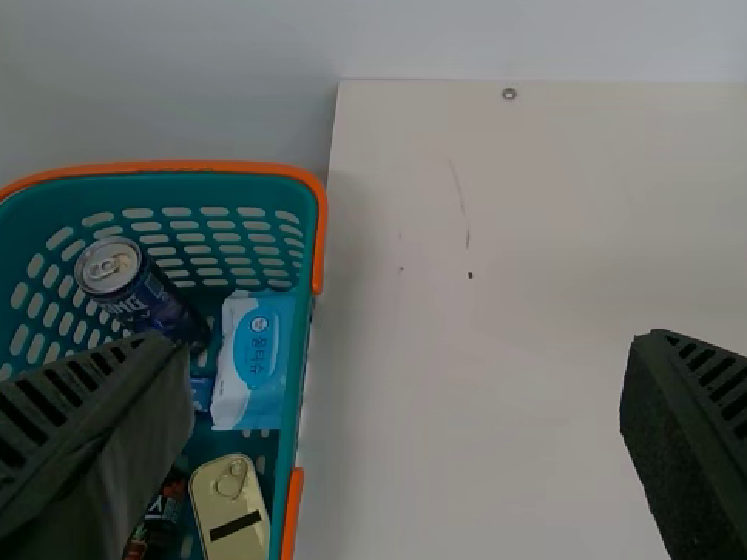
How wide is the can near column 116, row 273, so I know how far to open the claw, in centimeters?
5.1 centimeters
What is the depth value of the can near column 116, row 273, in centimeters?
48.6 centimeters
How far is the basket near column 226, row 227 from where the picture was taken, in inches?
21.8 inches
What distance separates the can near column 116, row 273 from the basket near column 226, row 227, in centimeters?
10.4 centimeters
